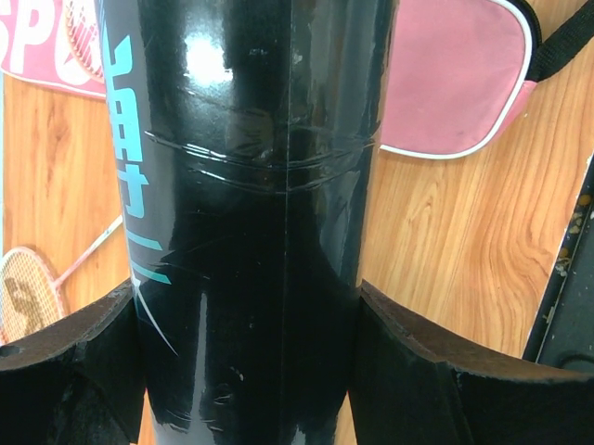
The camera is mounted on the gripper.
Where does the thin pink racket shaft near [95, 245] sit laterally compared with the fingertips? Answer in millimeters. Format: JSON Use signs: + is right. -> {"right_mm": -199}
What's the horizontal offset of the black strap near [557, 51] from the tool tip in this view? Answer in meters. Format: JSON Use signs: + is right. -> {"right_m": 0.167}
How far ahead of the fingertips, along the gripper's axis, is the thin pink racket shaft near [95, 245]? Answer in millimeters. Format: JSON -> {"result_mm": 216}
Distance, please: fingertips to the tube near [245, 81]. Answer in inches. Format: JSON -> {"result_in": 3.5}
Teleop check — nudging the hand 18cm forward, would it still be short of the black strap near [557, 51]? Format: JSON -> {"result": false}
